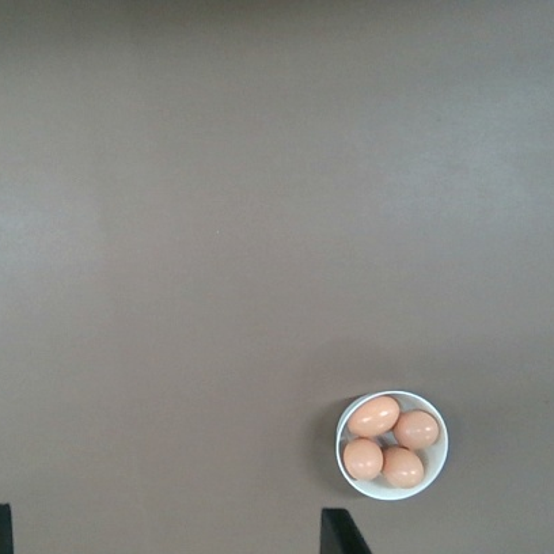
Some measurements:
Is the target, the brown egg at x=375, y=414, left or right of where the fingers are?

Right

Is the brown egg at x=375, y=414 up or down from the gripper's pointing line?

Down

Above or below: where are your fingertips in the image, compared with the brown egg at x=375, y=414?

Below

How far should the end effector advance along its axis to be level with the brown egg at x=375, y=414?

37.6 cm

